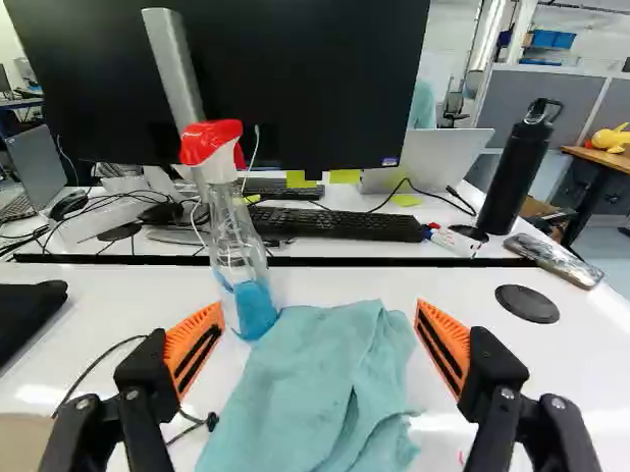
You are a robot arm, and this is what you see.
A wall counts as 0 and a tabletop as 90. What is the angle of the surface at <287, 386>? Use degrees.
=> 78 deg.
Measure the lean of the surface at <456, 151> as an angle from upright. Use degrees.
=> 24 deg.
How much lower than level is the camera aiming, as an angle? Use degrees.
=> 31 deg.
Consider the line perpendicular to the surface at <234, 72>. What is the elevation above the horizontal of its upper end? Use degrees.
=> 5 deg.
